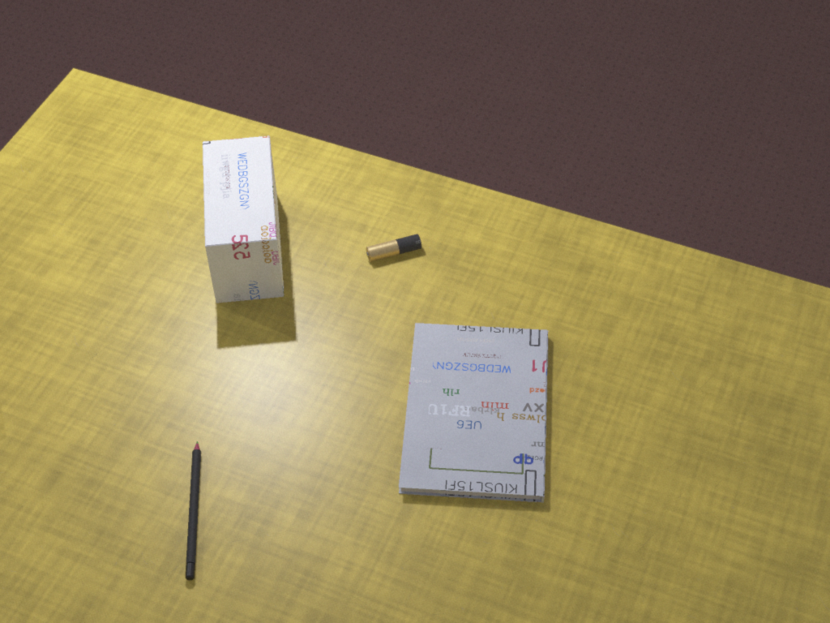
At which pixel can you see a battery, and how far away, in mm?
(393, 247), 1269 mm

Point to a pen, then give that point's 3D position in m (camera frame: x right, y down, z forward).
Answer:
[193,513], at (-0.176, 0.161, 1.097)

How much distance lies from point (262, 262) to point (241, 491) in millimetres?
210

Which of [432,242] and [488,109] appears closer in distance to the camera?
[432,242]

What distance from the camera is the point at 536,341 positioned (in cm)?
120.1

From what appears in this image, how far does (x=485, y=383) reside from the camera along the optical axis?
1.17 m

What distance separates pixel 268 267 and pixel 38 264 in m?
0.23

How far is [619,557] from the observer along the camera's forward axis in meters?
1.08

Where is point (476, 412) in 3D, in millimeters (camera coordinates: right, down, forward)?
(51, 84, 1154)

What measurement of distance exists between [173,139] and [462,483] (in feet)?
1.64

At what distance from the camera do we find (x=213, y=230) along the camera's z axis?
119.8 centimetres

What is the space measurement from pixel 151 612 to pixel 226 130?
534 millimetres

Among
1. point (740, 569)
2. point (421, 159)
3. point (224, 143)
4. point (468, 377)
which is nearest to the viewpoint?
point (740, 569)

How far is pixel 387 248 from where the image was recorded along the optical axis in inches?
49.92

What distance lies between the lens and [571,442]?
45.07 inches

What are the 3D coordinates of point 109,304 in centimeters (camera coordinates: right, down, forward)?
(-27.6, -0.6, 124.7)

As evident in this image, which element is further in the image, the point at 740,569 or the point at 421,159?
the point at 421,159

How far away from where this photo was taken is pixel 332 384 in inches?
46.69

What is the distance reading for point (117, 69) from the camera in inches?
101.87
